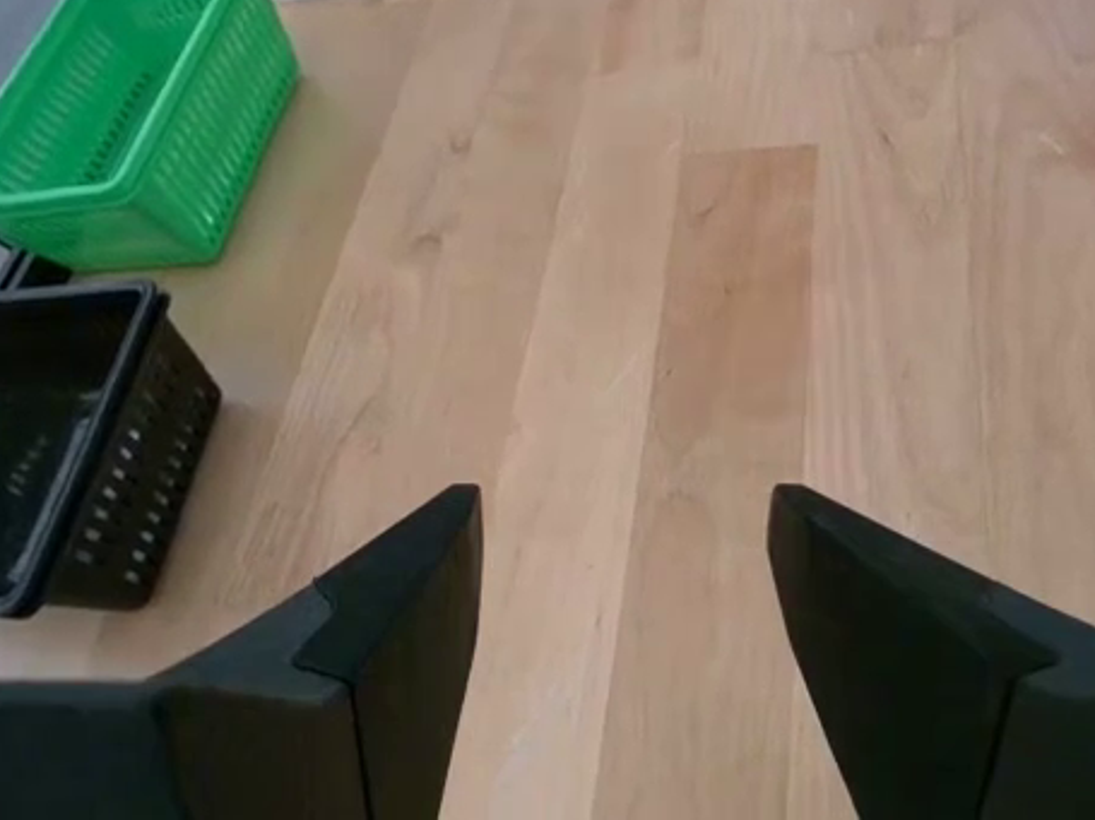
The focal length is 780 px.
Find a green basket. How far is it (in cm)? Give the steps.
Pixel: (73, 155)
Endpoints: (26, 53), (260, 156)
Size in the image = sqrt((260 - 26)^2 + (156 - 53)^2) = 256 px
True size: about 11.7 cm
Distance from the camera = focal length * true size / size in the image = 780 * 11.7 / 256 = 35.6 cm
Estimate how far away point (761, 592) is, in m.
0.207
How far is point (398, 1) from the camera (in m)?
0.405
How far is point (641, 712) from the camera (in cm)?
20.2
